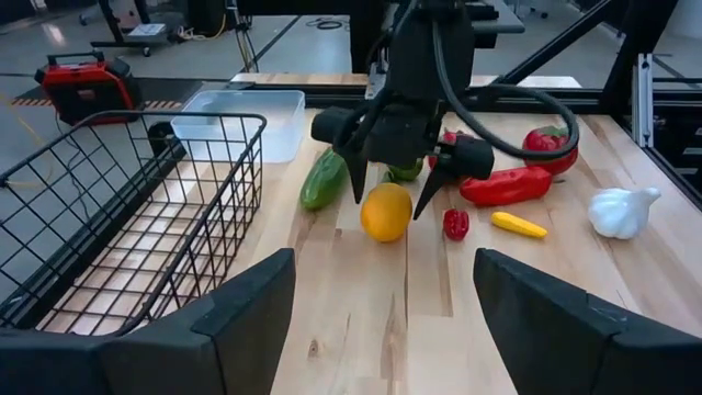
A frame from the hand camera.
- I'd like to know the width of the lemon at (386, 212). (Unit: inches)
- 2.3 in
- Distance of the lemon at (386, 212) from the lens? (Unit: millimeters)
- 390 mm
